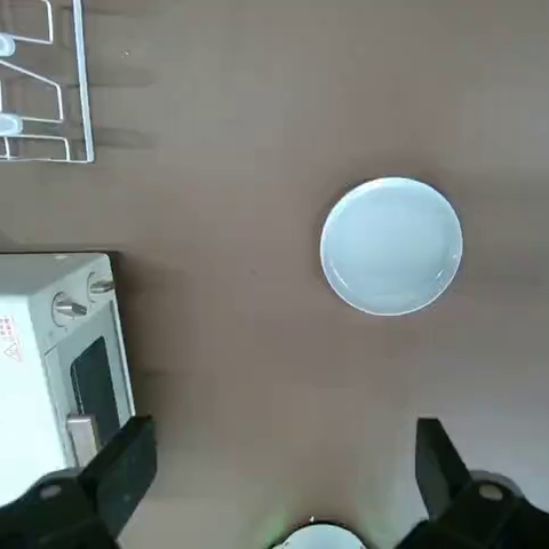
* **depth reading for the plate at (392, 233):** 23.2 inches.
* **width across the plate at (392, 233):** 7.4 inches.
